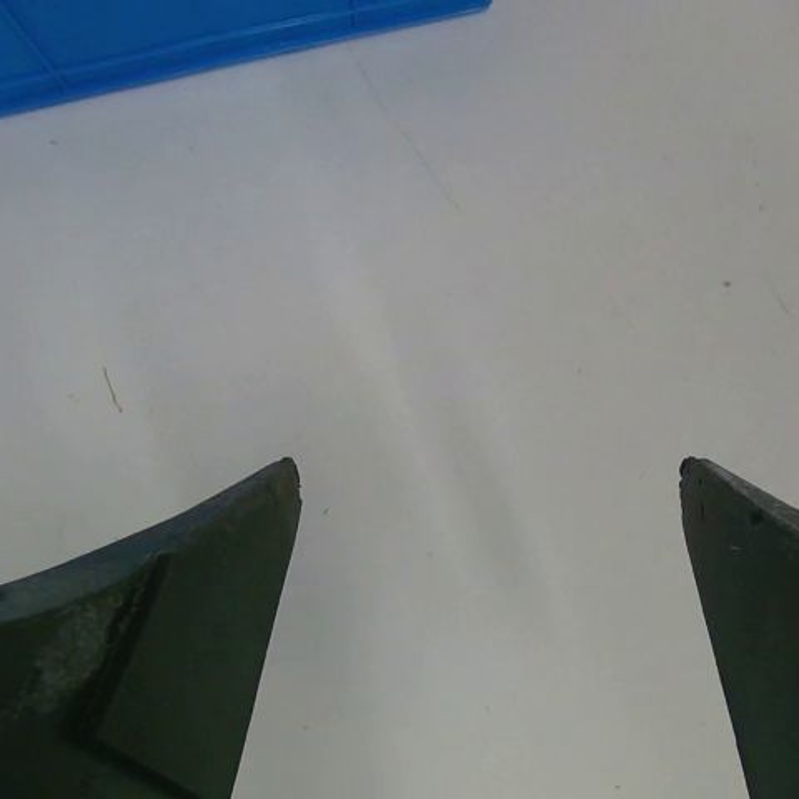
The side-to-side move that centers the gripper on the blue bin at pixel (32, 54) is 0.232 m left.
